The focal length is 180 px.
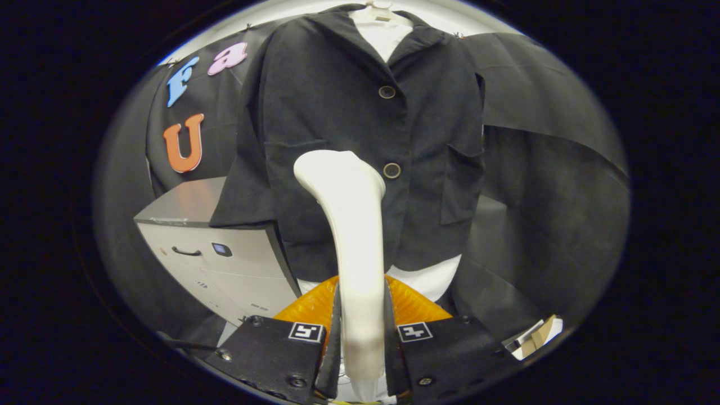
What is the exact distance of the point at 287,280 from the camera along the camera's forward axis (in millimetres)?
307

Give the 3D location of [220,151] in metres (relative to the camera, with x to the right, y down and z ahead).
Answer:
(-0.552, -0.235, 0.493)

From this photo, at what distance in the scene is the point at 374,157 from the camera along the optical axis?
0.766ft

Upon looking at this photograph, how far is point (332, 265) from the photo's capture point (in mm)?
261

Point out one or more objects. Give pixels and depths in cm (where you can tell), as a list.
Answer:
- white garment steamer (351,225): 12.1 cm
- grey box-shaped machine (224,253): 25.0 cm
- dark buttoned jacket (360,112): 20.8 cm
- white shirt (383,34)

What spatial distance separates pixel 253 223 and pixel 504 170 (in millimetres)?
951

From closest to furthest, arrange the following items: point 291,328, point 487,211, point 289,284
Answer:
1. point 291,328
2. point 289,284
3. point 487,211

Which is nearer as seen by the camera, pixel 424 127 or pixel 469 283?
pixel 424 127

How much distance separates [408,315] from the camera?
0.081 m

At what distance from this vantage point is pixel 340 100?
196 millimetres

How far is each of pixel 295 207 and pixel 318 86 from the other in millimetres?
190

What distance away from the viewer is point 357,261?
114 millimetres

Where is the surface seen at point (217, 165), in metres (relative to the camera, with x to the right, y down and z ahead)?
(-0.580, -0.180, 0.512)

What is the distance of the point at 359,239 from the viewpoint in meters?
0.119

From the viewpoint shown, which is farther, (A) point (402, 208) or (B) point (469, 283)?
(B) point (469, 283)

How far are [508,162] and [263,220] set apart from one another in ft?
3.048

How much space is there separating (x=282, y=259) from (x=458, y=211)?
32.4 centimetres

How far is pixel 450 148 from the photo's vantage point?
252 millimetres
